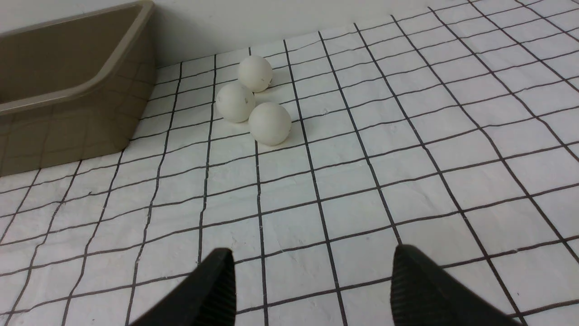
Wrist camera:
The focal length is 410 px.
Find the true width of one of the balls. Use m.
roughly 0.040 m
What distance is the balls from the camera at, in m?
It's 0.376 m away.
